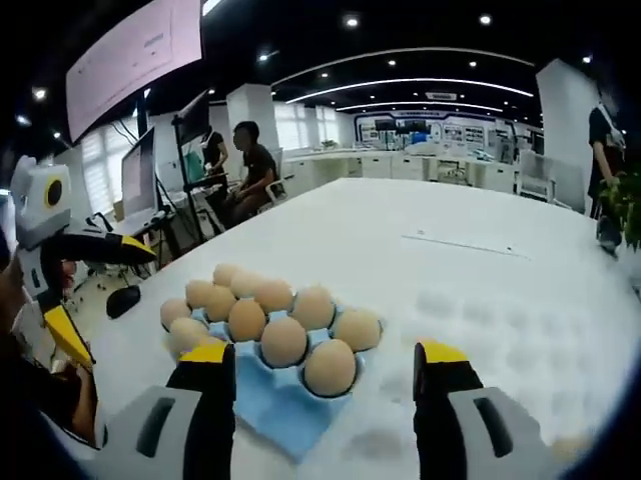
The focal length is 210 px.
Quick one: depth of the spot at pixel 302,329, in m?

0.171

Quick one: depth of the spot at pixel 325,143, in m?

5.406

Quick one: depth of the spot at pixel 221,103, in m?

3.788

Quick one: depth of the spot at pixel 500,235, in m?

0.353

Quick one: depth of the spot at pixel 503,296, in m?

0.209

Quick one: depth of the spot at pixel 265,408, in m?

0.119

